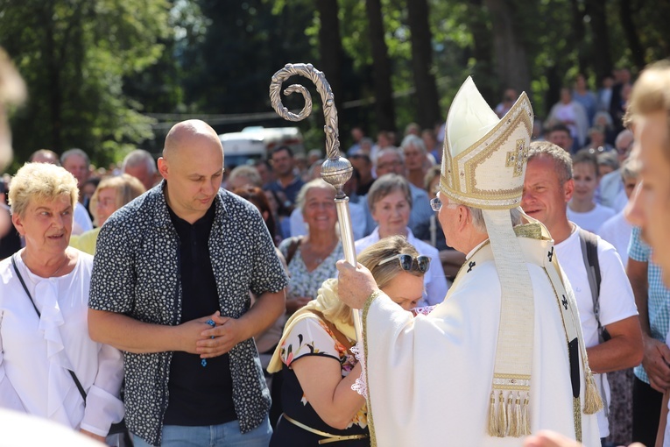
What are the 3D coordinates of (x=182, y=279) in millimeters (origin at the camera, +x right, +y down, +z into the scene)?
(-701, 256, 4125)

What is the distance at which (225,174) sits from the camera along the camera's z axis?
41.3 feet

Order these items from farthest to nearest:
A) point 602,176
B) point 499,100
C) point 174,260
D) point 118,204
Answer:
point 499,100 > point 602,176 > point 118,204 > point 174,260

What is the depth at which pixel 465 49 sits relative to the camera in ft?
105

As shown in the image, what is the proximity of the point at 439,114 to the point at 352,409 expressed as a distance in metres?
15.9

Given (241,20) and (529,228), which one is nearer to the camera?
(529,228)

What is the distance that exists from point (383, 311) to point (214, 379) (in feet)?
3.69

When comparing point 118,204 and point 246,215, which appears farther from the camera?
point 118,204

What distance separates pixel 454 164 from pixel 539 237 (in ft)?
1.42

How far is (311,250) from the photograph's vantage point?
6738 mm

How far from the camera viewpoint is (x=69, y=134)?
30.5 m

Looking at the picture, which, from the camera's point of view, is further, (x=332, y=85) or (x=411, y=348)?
(x=332, y=85)

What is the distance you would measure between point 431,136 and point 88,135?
18.6m

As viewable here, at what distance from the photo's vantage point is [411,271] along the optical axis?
4.07 m

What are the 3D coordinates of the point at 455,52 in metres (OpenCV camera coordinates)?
(4.43, -6.28, 32.88)

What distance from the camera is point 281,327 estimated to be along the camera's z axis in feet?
19.9

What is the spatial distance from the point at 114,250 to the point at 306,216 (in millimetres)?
2959

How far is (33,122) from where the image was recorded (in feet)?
96.7

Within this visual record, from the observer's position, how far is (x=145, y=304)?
4.09 metres

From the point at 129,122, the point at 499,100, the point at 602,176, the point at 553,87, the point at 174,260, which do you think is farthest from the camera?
the point at 129,122

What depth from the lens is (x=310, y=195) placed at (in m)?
6.99

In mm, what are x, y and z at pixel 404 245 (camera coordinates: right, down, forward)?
(324, 105, 4203)

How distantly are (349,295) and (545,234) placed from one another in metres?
0.81
